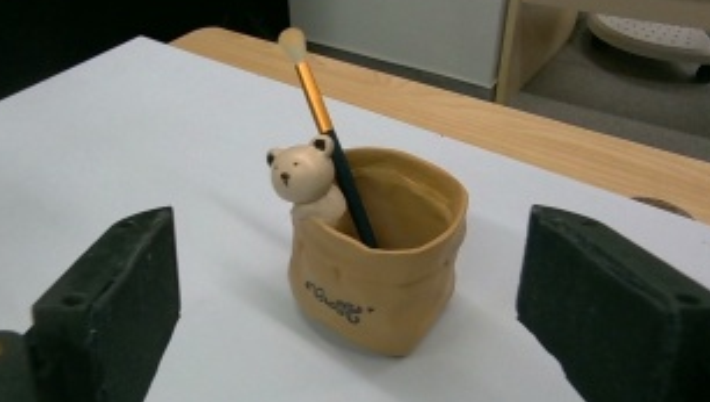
**Distance from pixel (x=15, y=42) to pixel (x=358, y=131) in millimetres?**
roughly 991 mm

**Do you think pixel (x=15, y=42) or pixel (x=77, y=131) is closer to the camera?**
pixel (x=77, y=131)

**Find the depth of pixel (x=418, y=121). I need it in millimetres.**
roughly 449 mm

